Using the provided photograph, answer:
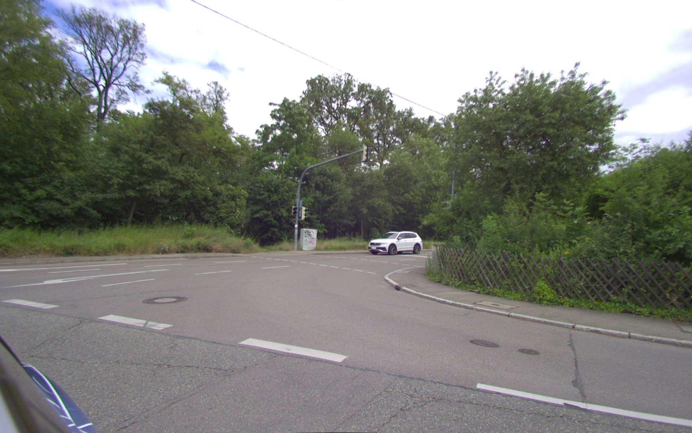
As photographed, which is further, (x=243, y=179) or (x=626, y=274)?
(x=243, y=179)

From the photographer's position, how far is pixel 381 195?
3605 cm

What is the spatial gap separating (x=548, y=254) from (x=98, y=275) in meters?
13.3

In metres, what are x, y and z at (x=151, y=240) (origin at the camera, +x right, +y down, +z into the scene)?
(-10.05, 1.29, 19.09)

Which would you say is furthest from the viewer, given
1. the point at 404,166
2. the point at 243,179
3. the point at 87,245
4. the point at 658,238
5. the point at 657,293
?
the point at 404,166

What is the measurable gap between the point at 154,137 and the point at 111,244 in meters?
6.78

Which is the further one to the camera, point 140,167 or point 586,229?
point 140,167

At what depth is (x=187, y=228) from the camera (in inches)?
853

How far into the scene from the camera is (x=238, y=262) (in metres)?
17.0

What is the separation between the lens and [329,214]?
3110 cm

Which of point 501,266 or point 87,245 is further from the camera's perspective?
point 87,245

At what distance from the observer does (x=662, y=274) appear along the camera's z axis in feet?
23.3

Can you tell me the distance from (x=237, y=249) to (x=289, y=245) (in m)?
6.30

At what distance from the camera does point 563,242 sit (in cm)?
977

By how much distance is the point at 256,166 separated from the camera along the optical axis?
33.3m

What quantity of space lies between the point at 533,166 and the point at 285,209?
1949 centimetres

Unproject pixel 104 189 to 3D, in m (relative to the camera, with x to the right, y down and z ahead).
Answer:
(-13.45, -1.42, 20.47)

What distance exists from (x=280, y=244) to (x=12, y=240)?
15.0 meters

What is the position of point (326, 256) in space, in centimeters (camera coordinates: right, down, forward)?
(-92, 257, 2308)

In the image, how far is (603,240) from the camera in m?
8.40

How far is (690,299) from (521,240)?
3.64 m

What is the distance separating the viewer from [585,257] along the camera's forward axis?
330 inches

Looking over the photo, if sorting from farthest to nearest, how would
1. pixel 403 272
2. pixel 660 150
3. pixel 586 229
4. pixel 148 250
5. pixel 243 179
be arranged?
pixel 243 179 > pixel 148 250 > pixel 403 272 > pixel 660 150 > pixel 586 229
